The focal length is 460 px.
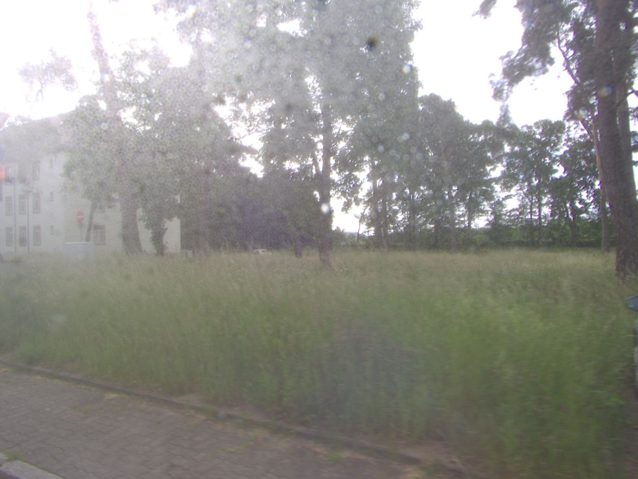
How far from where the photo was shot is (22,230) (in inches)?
2019

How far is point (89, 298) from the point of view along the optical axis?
19.8ft

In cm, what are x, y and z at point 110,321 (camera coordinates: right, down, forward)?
(-264, 99, 563)

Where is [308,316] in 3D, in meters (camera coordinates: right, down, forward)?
(-0.11, 0.78, 4.81)

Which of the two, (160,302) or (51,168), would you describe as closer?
(160,302)

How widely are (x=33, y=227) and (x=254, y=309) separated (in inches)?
2180

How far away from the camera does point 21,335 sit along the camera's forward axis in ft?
19.4

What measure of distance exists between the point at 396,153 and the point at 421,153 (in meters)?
30.9

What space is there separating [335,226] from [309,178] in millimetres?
2427

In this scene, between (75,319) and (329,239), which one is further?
(329,239)

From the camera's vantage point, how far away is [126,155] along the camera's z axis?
17758mm

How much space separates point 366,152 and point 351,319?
1531 cm

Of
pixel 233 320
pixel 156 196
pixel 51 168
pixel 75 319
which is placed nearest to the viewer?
pixel 233 320

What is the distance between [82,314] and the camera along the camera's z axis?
5908 mm

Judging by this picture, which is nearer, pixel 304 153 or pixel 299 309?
pixel 299 309

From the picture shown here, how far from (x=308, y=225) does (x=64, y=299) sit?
17.2m

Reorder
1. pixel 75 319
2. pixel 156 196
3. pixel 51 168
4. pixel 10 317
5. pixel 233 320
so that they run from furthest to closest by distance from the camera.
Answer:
pixel 51 168 > pixel 156 196 > pixel 10 317 > pixel 75 319 > pixel 233 320

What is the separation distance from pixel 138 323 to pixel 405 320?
2.91 m

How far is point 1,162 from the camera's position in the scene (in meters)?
11.5

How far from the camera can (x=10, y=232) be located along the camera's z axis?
52.8 meters

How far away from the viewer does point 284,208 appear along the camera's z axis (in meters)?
20.3

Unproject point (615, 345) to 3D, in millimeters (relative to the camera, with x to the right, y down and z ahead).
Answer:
(3320, 1144, 5347)

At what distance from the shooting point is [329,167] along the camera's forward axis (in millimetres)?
20576
